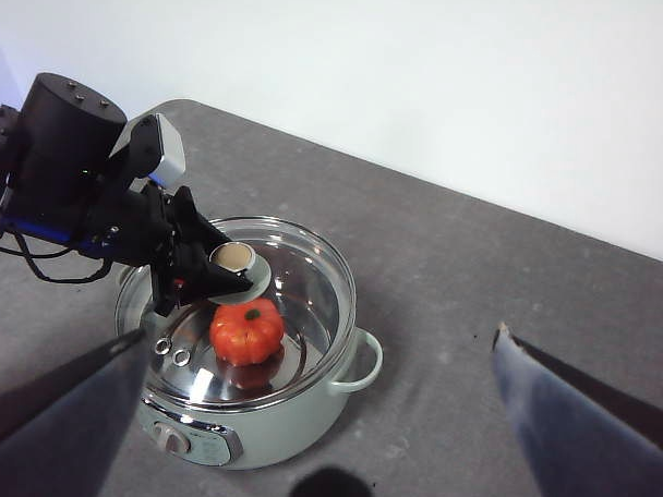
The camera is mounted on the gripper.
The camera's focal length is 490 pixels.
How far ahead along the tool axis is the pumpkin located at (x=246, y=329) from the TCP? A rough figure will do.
Moving straight along its axis, the tool tip reaches the level of the pumpkin located at (x=246, y=329) after 34 cm.

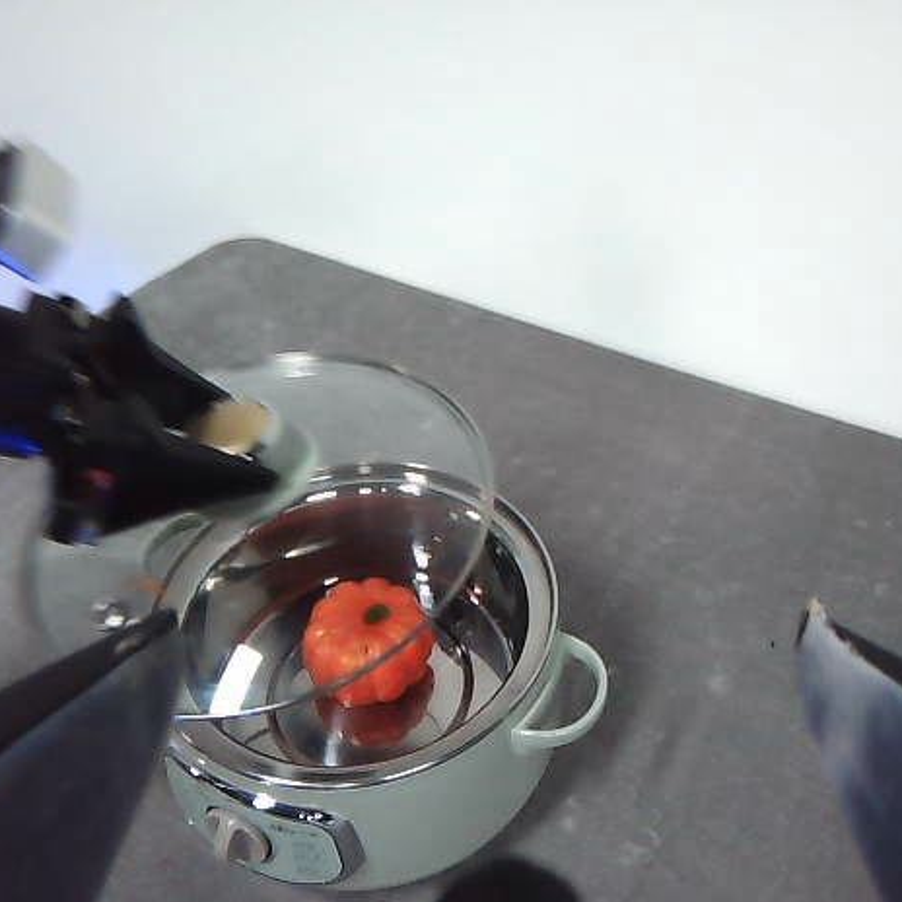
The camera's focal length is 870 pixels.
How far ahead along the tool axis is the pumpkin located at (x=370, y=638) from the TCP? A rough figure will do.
Moving straight along its axis, the tool tip reaches the level of the pumpkin located at (x=370, y=638) after 35 cm.

